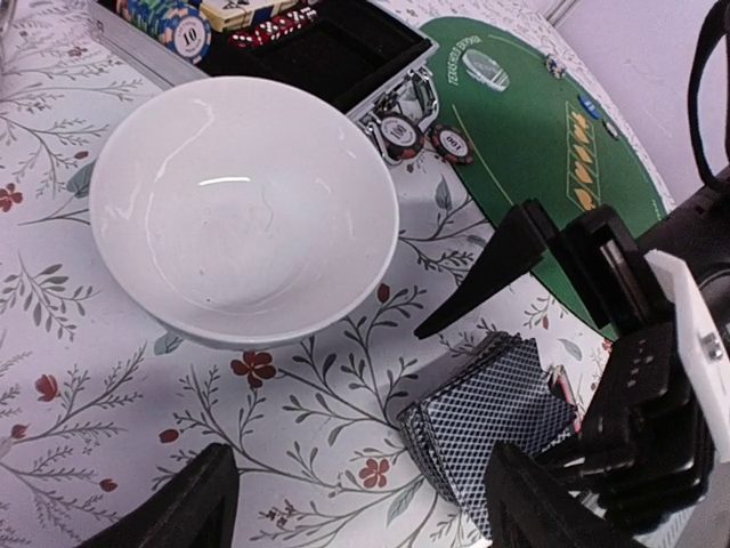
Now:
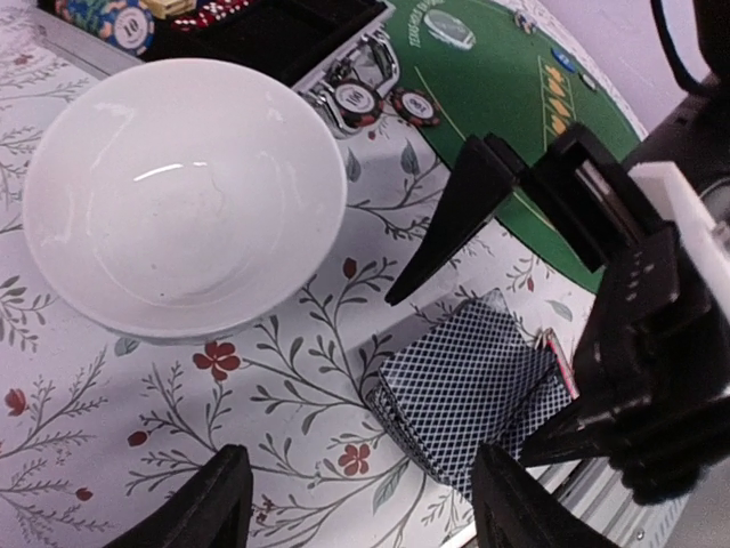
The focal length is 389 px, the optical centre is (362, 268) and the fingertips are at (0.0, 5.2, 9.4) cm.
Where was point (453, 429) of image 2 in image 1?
[478, 456]
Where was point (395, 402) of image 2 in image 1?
[427, 428]
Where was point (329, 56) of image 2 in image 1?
[378, 89]
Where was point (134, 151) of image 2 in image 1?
[197, 159]
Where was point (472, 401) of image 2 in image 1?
[496, 435]
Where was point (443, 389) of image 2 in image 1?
[474, 423]
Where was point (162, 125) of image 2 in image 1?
[227, 138]
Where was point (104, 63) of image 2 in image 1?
[161, 67]
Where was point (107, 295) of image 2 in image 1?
[158, 290]
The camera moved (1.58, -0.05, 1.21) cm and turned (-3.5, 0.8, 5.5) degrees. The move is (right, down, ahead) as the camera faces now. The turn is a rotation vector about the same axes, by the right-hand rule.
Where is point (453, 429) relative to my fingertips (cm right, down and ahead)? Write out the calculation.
In image 1: (478, 456)
Lens distortion: too large to triangulate
Depth by eye ≈ 16.2 cm
Right of the camera ≈ 4.1 cm
Down from the camera ≈ 7.2 cm
From the fingertips = (right, down, depth) − fingertips = (4.1, 7.2, 16.2) − (0.0, 5.2, 9.4) = (4.1, 2.0, 6.8) cm
Would the fingertips close on that exact spot? no
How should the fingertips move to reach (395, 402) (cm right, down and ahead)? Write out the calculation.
In image 1: (427, 428)
Lens distortion: too large to triangulate
Depth by eye ≈ 16.3 cm
Right of the camera ≈ 1.4 cm
Down from the camera ≈ 5.8 cm
From the fingertips = (right, down, depth) − fingertips = (1.4, 5.8, 16.3) − (0.0, 5.2, 9.4) = (1.4, 0.6, 6.9) cm
Would the fingertips close on that exact spot? no
